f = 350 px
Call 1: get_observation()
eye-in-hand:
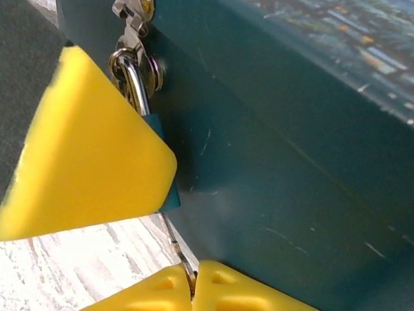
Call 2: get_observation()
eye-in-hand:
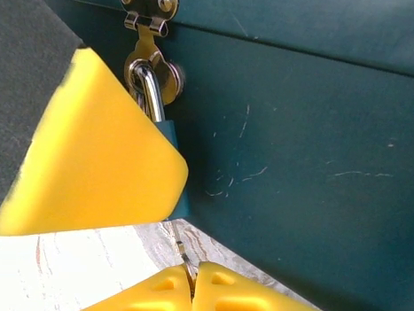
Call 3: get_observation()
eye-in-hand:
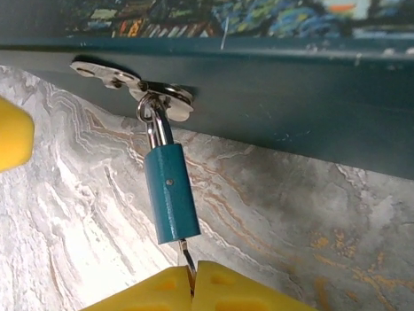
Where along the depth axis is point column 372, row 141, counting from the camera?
3.3 in.
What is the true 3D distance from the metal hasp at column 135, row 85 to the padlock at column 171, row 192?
1.1 in.
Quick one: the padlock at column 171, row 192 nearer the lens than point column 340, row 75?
No.
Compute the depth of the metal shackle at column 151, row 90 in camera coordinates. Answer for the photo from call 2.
3.6 in.
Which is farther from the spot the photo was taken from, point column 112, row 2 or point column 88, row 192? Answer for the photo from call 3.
Point column 88, row 192.
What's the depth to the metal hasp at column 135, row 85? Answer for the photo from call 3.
3.2 in.
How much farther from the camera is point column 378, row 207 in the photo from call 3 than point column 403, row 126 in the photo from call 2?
1.6 in.
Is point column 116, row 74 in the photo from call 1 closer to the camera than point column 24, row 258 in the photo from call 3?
Yes.
